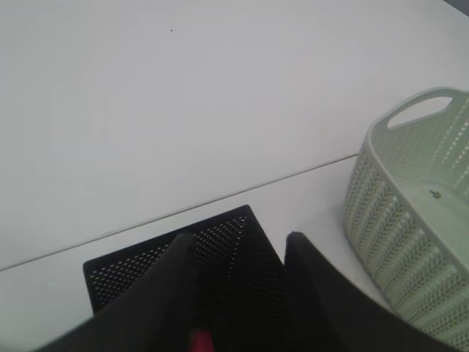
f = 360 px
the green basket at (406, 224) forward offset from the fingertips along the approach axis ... 3.1 in.
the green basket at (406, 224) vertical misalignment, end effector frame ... Down by 1.3 in.
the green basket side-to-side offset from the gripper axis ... Right by 3.7 in.
